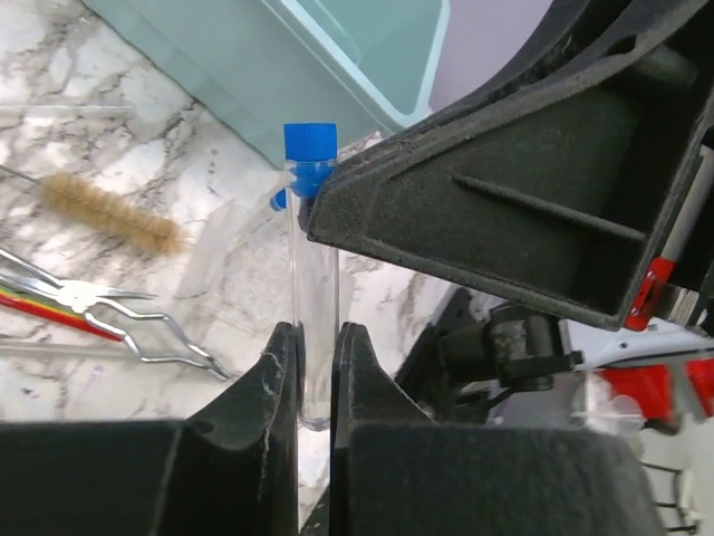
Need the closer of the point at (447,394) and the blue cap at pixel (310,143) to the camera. The blue cap at pixel (310,143).
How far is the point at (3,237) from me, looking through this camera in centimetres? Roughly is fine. Around 28 cm.
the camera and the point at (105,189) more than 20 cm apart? Yes.
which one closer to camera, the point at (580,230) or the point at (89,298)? The point at (580,230).
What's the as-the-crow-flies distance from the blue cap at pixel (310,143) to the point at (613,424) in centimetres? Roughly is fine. Around 81 cm.
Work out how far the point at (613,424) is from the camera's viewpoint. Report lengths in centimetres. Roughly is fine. Around 76 cm.
